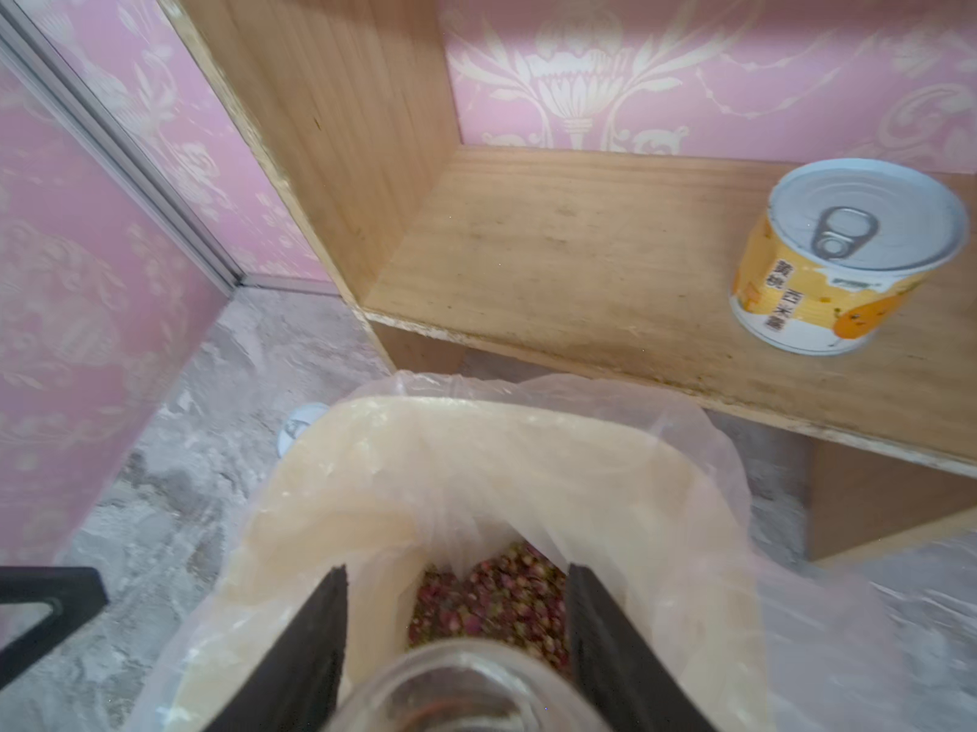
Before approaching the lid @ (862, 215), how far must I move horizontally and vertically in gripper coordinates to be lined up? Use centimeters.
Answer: Right: 19.3cm / up: 5.8cm
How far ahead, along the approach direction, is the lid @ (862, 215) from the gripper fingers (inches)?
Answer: 5.6in
